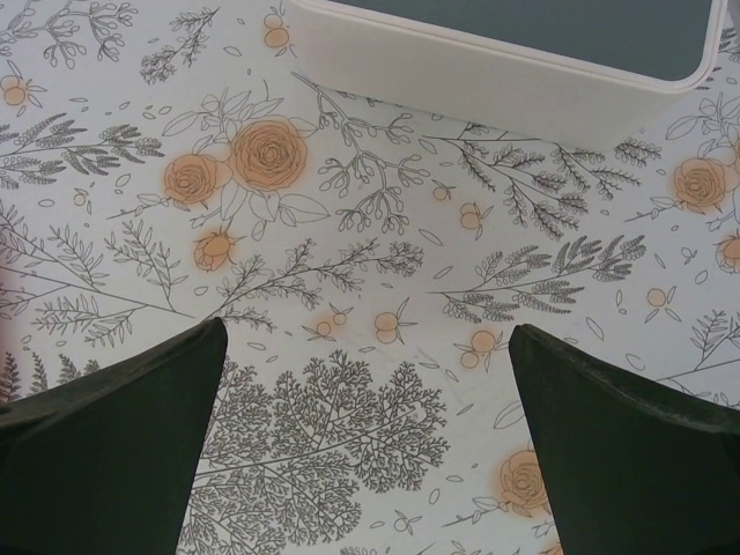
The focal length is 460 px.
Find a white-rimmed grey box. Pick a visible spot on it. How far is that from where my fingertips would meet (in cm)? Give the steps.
Where the fingertips would meet: at (367, 334), depth ≈ 14.9 cm
White-rimmed grey box: at (509, 58), depth ≈ 18.4 cm
Ahead = object depth − fingertip depth = 18.4 − 14.9 = 3.5 cm
Right of the fingertips ≈ 5.7 cm
Down from the fingertips ≈ -10.7 cm
Distance = √(ahead² + right² + down²) = √(3.5² + 5.7² + (-10.7)²) = 12.6 cm
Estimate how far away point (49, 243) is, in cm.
22.4
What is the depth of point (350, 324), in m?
0.221
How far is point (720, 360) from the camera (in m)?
0.221
